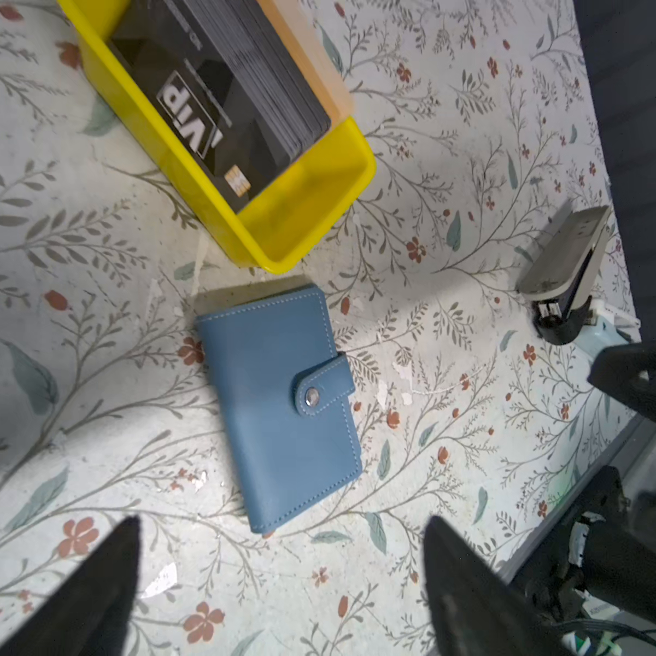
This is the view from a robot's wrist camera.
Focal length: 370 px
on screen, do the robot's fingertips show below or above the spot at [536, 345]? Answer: below
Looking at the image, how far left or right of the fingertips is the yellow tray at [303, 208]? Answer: 0.6 in right
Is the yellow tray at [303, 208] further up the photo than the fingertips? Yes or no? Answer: yes
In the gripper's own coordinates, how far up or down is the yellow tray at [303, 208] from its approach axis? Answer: 2.0 in up
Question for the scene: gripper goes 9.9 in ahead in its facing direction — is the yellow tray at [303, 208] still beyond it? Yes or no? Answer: no
